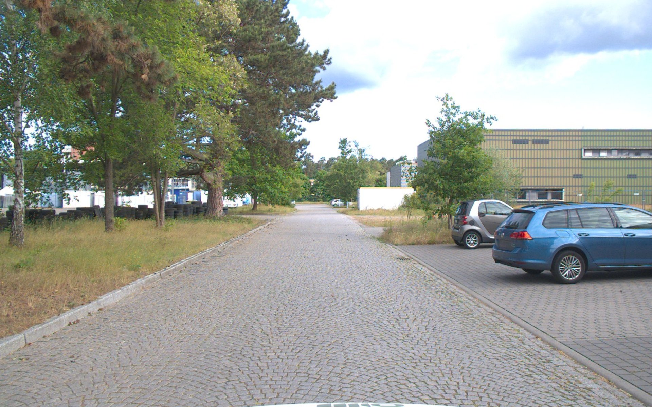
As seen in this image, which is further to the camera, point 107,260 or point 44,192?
point 44,192

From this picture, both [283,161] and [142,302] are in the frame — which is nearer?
[142,302]

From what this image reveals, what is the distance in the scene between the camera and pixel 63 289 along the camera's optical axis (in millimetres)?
8449

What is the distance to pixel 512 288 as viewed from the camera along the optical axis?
1014 centimetres

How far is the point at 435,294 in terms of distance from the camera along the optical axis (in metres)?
9.51

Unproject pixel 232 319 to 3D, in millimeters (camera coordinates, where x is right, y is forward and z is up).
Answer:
(-1300, 7195, -1496)

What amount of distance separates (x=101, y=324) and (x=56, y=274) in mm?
2071

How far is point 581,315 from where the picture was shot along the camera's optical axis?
25.4ft

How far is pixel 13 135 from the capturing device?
1448 centimetres

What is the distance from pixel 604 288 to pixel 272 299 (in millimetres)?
5927

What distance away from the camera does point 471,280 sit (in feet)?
37.0

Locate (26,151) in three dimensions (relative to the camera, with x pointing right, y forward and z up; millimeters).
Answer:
(-8116, 14608, 1250)

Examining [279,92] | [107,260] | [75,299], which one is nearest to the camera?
[75,299]

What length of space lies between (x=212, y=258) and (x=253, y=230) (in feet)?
40.5

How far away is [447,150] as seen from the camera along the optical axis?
21446 mm

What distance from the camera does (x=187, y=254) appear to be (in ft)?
48.5

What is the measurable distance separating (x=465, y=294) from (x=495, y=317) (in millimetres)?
1759

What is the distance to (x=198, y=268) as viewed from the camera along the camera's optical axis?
13508mm

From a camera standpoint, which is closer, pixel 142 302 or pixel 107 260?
pixel 142 302

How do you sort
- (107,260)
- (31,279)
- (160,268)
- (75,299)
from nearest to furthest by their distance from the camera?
(75,299) → (31,279) → (107,260) → (160,268)

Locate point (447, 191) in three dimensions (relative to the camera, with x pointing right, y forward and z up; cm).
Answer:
(452, 2139, 31)

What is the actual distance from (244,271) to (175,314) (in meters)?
4.58

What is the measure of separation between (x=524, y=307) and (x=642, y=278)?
3.84 metres
